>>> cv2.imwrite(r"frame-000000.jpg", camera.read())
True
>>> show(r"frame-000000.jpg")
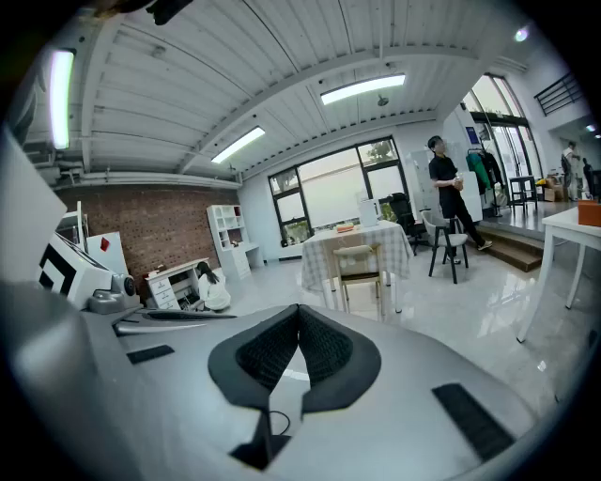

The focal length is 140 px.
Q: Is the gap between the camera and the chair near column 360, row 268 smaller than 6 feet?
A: Yes
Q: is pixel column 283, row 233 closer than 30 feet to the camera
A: Yes
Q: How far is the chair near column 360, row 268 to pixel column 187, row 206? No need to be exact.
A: Approx. 12 feet
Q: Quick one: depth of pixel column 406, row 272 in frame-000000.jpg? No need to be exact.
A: Approx. 3 feet
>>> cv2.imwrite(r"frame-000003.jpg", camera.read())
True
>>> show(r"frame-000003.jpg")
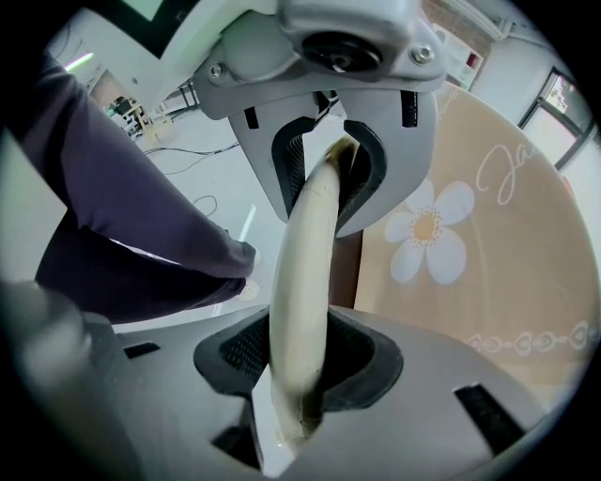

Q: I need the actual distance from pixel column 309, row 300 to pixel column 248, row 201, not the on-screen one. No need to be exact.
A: Approx. 3 feet
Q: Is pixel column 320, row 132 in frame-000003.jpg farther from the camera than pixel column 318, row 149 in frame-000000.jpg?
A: No
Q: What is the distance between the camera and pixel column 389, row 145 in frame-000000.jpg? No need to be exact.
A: Approx. 9 feet
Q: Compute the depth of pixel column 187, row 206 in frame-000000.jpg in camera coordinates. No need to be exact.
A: Approx. 9 feet
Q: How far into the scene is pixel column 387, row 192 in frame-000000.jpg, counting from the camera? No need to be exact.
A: Approx. 10 feet
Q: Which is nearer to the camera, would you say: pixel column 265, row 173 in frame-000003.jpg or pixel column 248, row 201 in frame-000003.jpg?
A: Pixel column 265, row 173 in frame-000003.jpg
